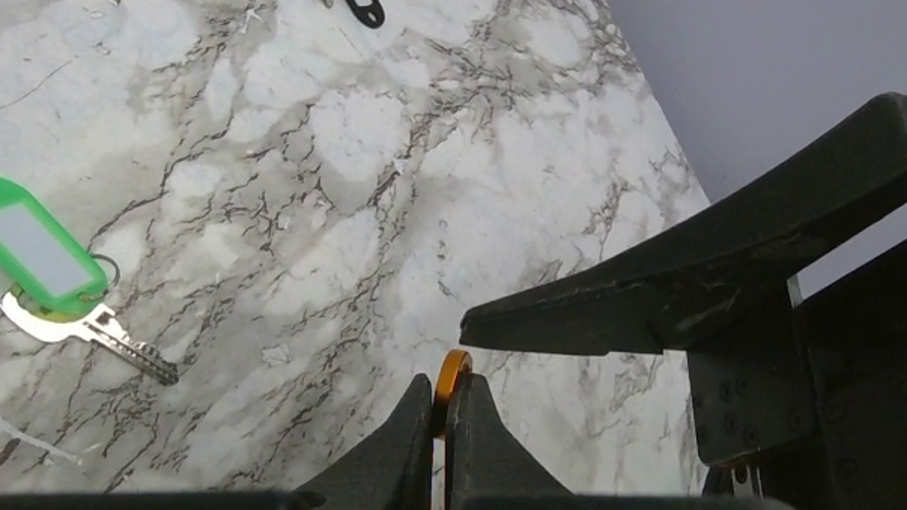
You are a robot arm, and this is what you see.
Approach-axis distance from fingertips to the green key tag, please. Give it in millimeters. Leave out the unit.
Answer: 44
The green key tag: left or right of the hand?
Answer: left
